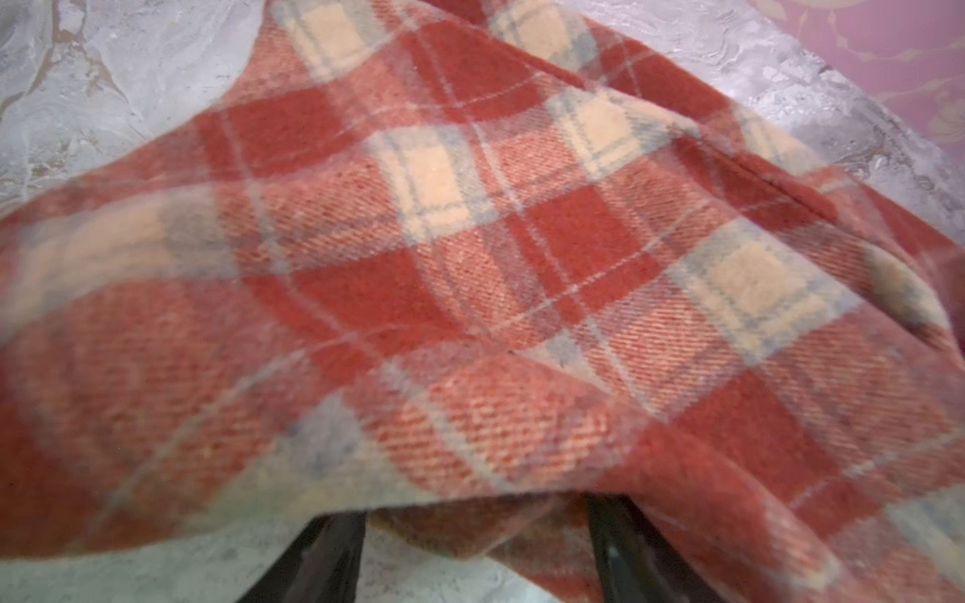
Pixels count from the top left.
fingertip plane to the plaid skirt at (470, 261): 0.057 m
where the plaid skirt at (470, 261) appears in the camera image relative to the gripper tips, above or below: above
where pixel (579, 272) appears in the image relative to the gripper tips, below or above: above
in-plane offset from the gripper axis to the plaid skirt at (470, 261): 0.003 m to the left / 0.041 m up
